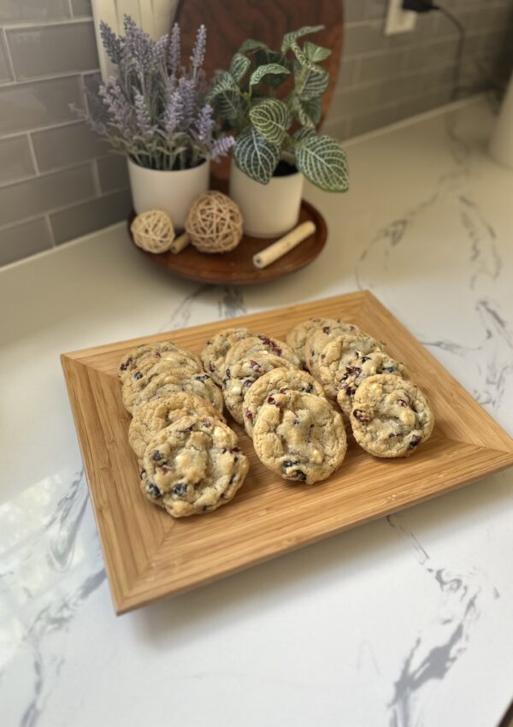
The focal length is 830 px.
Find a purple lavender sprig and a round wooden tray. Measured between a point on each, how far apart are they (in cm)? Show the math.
Purple lavender sprig: pixel (156, 101), depth ≈ 90.1 cm
Round wooden tray: pixel (243, 257), depth ≈ 96.9 cm
Gap in the image plane ≈ 18.5 cm
Depth gap = 96.9 - 90.1 = 6.8 cm
Total distance = sqrt(gap in the image plane^2 + depth gap^2) = sqrt(18.5^2 + 6.8^2) = 19.7 cm
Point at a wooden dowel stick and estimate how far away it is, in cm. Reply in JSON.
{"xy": [283, 245], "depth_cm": 97.0}
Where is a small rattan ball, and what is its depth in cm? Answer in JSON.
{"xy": [215, 223], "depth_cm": 92.7}
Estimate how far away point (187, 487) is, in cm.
69.8
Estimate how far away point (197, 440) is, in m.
0.719
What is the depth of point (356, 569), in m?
0.711
